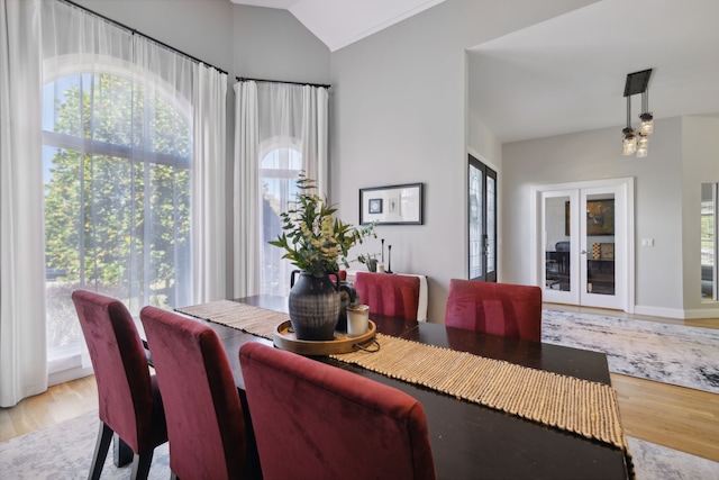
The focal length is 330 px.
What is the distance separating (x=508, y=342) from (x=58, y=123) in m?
3.39

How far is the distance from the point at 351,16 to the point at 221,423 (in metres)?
3.88

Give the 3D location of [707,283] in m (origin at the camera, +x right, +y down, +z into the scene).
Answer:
(4.97, 0.63, 4.65)

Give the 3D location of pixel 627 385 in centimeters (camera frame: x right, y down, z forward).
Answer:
(212, 115, 258)

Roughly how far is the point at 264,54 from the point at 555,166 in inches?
187

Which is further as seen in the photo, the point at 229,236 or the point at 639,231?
the point at 639,231

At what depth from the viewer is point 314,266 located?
1.29 meters

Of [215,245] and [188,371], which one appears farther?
[215,245]

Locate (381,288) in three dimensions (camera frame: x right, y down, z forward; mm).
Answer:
(137, 302, 2033)

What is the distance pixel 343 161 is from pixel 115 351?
304 cm

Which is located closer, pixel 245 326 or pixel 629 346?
pixel 245 326

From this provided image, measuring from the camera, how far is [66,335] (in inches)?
101

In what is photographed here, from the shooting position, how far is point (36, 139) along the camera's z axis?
2312mm

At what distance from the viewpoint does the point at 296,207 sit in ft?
12.4

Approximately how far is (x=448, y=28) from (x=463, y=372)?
3114 millimetres

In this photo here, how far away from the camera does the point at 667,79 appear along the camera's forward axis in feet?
11.4

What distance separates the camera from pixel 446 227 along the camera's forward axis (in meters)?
3.05

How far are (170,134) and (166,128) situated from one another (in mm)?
55

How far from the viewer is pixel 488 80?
3.54m

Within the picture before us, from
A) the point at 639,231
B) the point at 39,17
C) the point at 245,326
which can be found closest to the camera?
the point at 245,326

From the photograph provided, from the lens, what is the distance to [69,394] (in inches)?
94.8

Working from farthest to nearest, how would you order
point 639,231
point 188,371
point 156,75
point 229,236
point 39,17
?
point 639,231 → point 229,236 → point 156,75 → point 39,17 → point 188,371

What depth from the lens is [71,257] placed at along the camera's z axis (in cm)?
253
